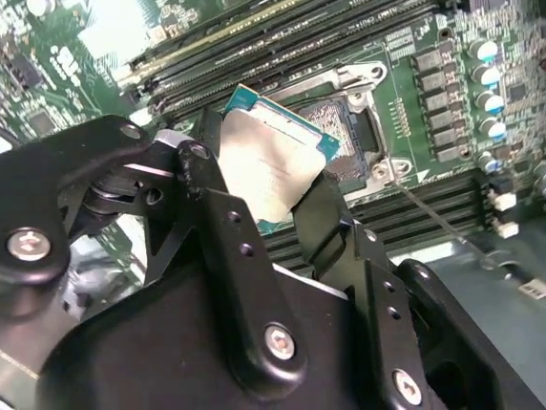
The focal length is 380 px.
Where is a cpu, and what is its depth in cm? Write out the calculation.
Pixel: (271, 162)
Endpoints: (221, 131), (308, 187)
Size in the image = √((308 - 221)² + (187 - 131)²) = 103 px
Physical size ≈ 4.2 cm
Depth = focal length × physical size / size in the image = 380 × 4.2 / 103 = 15.5 cm
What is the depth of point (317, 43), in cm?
17.3
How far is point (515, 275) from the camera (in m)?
0.20
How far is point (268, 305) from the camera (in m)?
0.07
